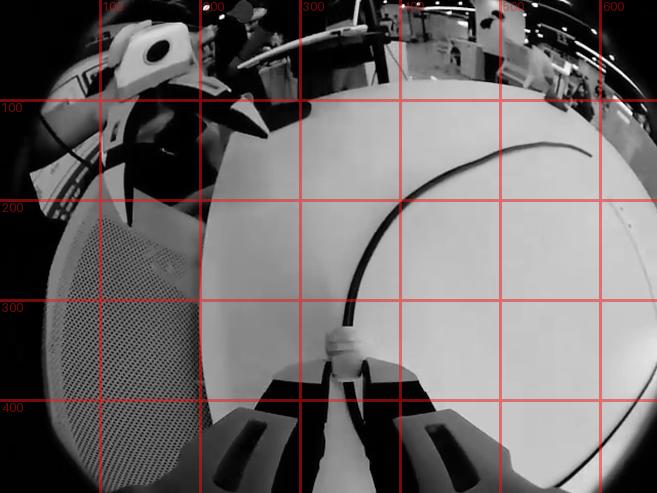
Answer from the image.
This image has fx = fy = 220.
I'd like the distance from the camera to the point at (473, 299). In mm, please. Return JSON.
{"value_mm": 130}
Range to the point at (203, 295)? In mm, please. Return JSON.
{"value_mm": 179}
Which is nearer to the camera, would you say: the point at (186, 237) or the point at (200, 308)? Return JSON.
{"value": "point at (200, 308)"}
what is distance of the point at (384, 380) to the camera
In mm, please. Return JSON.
{"value_mm": 82}
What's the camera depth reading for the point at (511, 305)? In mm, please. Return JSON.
{"value_mm": 118}
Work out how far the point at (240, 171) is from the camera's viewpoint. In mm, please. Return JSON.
{"value_mm": 276}
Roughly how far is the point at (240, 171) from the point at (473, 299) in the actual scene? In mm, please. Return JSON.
{"value_mm": 317}
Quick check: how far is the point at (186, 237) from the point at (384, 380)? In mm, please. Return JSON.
{"value_mm": 249}
